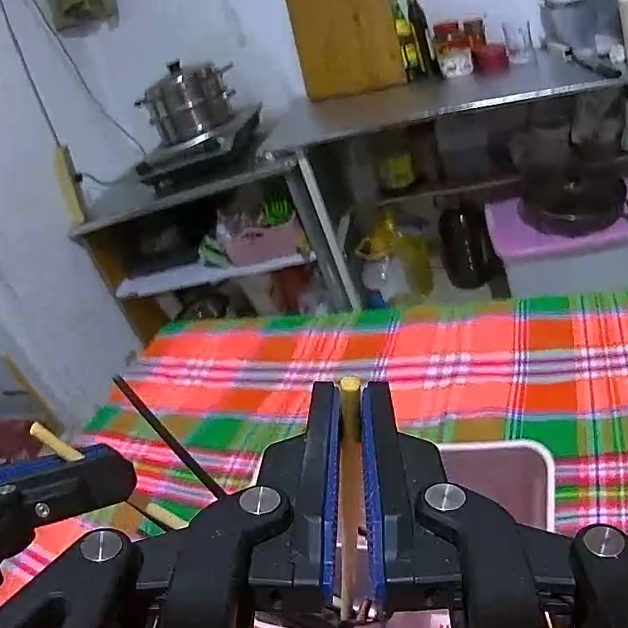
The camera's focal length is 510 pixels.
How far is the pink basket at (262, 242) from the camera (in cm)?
142.3
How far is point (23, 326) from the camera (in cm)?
122.2
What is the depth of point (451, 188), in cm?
151.1
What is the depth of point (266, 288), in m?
1.715
